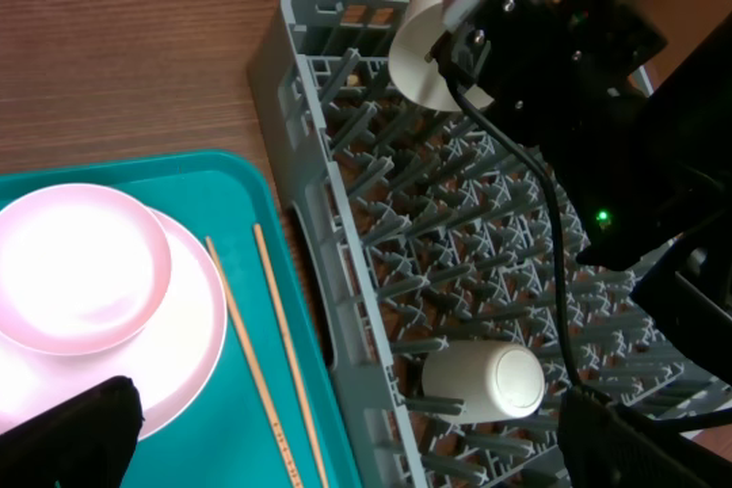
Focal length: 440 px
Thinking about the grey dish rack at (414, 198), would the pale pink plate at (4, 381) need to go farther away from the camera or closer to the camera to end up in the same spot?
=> farther
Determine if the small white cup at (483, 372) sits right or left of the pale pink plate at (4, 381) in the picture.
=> right
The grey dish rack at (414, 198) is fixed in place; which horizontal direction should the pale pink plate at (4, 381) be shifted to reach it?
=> right
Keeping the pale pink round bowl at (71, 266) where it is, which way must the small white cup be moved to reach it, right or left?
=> left
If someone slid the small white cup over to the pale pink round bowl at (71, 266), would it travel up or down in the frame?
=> up
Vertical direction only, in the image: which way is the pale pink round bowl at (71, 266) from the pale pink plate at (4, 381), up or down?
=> up
